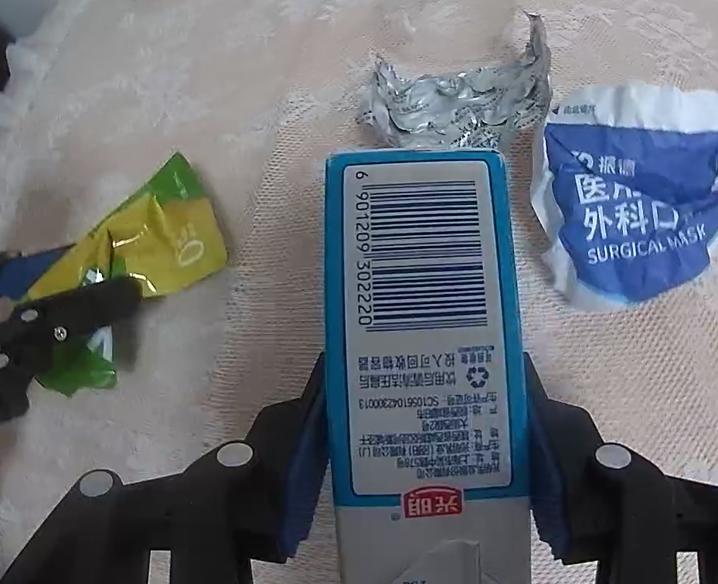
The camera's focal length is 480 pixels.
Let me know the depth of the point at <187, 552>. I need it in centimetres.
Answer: About 6.0 centimetres.
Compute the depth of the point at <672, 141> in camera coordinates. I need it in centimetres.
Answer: About 11.5 centimetres.
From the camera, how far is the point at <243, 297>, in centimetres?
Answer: About 20.2 centimetres.
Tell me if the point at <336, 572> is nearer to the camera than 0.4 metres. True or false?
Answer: True.
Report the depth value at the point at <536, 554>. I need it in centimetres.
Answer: About 13.5 centimetres.
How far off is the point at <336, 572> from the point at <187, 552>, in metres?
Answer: About 0.113 metres.
